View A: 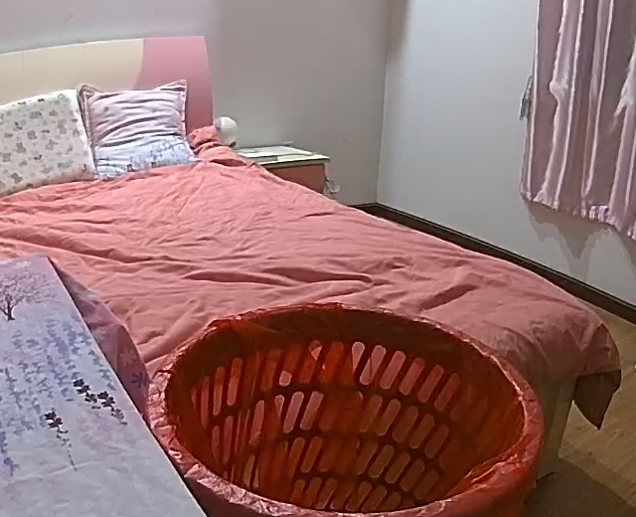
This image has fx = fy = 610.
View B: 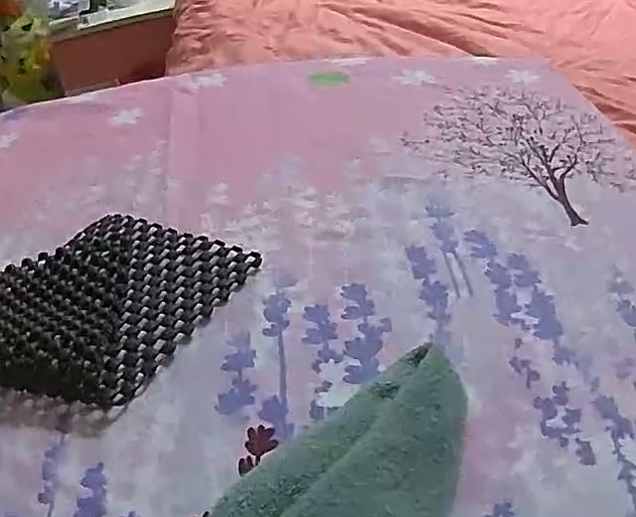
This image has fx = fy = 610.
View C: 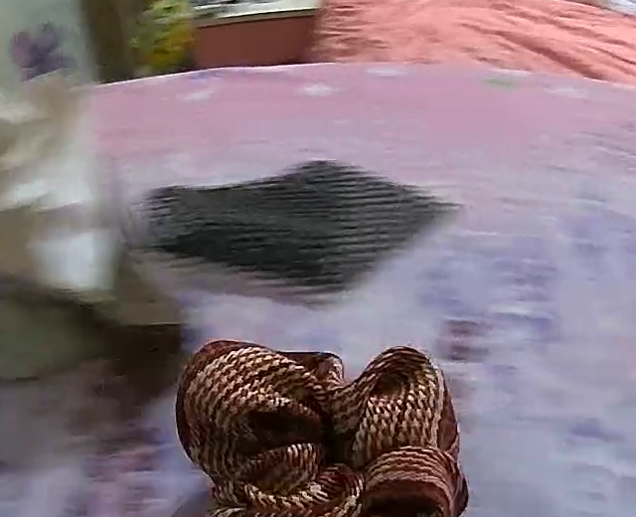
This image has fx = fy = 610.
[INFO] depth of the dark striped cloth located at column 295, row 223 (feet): 0.8
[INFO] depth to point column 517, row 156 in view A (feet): 8.8
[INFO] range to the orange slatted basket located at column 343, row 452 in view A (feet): 1.8
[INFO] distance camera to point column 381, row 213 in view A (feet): 11.2
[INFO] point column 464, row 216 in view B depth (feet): 0.7
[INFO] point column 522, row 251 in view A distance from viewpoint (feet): 9.0
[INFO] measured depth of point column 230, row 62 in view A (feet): 8.9
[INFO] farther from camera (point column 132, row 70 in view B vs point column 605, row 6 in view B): point column 132, row 70 in view B
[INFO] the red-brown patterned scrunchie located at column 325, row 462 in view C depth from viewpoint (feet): 0.4
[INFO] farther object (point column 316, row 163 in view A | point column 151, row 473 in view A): point column 316, row 163 in view A
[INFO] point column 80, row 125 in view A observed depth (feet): 7.2
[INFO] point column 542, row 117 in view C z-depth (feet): 1.1
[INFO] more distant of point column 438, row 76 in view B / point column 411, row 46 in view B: point column 411, row 46 in view B
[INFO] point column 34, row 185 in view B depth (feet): 0.9
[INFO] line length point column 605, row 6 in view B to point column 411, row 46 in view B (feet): 2.5
